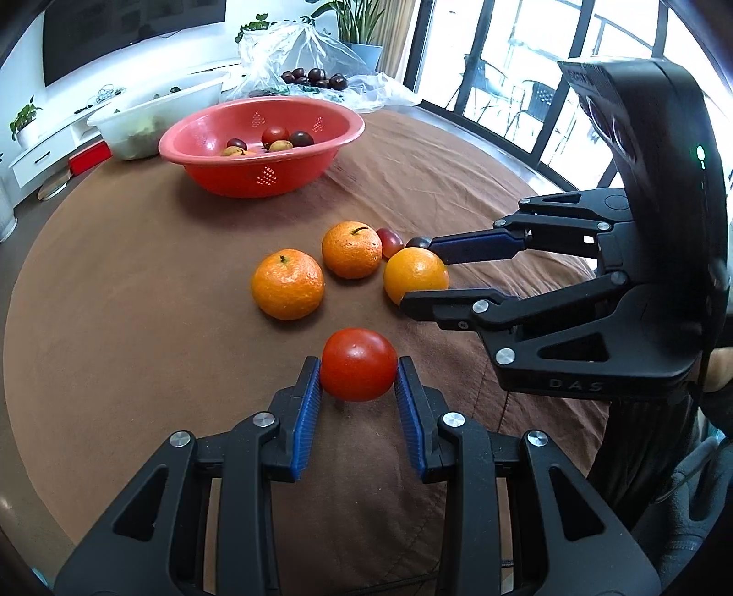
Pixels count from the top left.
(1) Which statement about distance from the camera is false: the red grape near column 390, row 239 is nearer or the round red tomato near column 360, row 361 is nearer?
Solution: the red grape is nearer
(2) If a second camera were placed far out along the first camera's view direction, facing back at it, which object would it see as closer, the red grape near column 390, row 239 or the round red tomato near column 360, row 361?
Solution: the red grape
